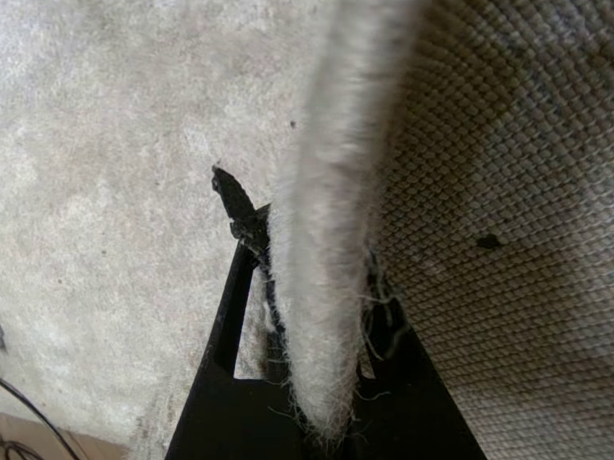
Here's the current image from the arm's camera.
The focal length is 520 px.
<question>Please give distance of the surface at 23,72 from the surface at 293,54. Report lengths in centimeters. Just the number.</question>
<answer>24.3</answer>
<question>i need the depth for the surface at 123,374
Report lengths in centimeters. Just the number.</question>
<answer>49.2</answer>
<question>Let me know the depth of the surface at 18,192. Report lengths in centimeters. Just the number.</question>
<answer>45.5</answer>
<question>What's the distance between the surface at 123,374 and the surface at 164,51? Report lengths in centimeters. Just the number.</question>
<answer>33.0</answer>
